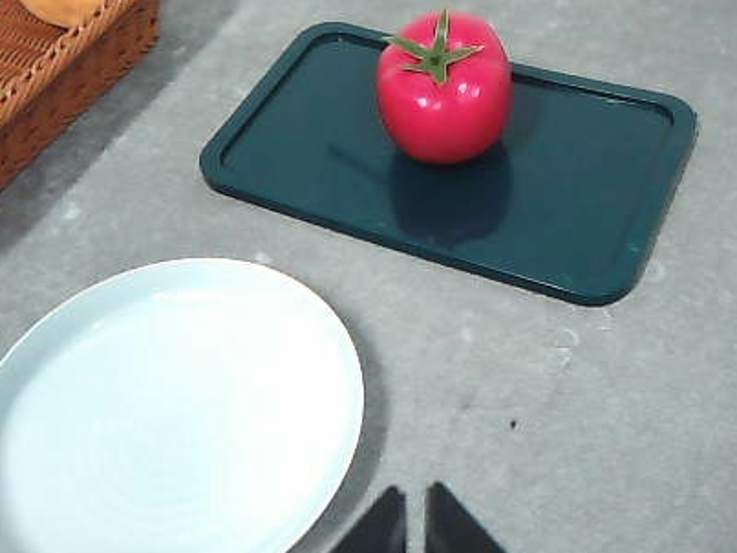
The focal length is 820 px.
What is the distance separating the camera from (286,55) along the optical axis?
0.561 m

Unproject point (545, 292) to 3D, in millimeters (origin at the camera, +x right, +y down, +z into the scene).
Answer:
(92, 8, 422)

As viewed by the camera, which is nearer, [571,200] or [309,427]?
[309,427]

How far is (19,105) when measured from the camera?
1.547 feet

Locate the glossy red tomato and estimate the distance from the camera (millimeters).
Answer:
(445, 88), 442 millimeters

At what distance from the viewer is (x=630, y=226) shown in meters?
0.440

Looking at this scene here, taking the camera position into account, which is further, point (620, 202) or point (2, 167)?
point (2, 167)

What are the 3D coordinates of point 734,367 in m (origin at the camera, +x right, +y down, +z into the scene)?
(0.175, 0.043, 0.385)

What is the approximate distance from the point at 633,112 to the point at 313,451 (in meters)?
0.285

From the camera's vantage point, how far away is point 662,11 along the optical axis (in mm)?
558

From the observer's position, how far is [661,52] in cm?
53.3

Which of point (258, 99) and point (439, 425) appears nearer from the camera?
point (439, 425)

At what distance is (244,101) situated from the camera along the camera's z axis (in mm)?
538

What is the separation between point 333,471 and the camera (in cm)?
36.0

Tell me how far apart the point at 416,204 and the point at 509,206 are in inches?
2.07

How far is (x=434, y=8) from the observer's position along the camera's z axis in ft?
1.935

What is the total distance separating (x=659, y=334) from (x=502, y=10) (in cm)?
28.3

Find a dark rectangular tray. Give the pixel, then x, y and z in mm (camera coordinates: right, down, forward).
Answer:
(600, 189), at (131, -49, 461)

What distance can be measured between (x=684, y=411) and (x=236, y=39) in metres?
0.394

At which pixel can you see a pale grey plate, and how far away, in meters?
(160,425), 0.396 meters
